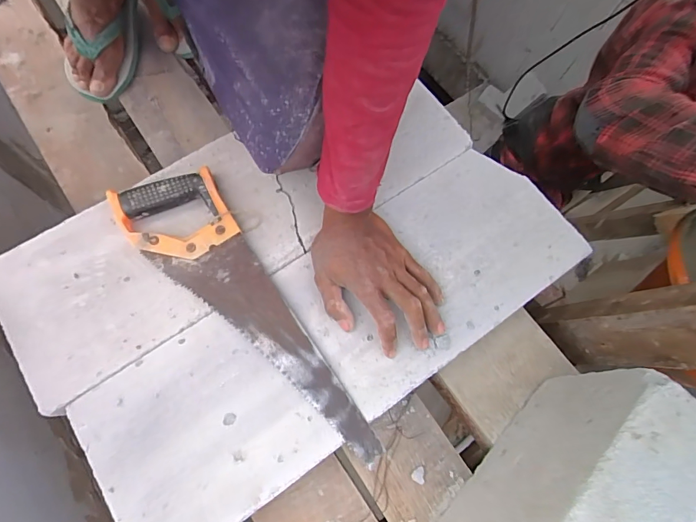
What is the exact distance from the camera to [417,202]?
0.49 metres

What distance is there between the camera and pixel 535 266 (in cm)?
47.5

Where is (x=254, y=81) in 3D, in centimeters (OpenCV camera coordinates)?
(-9.0, -17.3, 37.9)

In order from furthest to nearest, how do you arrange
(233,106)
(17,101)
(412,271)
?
(17,101)
(412,271)
(233,106)

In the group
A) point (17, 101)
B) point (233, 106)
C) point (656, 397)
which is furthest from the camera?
point (17, 101)

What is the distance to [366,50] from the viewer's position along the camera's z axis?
1.053 ft

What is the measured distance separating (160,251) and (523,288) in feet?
1.40

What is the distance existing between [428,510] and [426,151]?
435 millimetres

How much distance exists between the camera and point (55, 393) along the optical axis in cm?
41.7

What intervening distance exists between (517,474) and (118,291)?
473 mm

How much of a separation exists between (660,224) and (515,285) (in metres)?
0.46

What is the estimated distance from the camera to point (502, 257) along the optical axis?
47.5 centimetres

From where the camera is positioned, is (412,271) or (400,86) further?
(412,271)

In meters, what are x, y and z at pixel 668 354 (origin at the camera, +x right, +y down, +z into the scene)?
(0.334, 0.097, 0.410)

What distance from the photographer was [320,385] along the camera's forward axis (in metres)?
0.42

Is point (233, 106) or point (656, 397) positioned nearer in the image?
point (656, 397)

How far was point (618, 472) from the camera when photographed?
29.4cm

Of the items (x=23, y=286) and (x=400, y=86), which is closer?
(x=400, y=86)

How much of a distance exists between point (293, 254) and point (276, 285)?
0.04 m

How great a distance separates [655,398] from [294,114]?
400 mm

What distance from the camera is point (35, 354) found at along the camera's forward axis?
1.399 feet

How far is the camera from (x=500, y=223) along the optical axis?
478 mm

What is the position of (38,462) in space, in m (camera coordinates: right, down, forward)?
(-0.394, 0.256, 0.500)
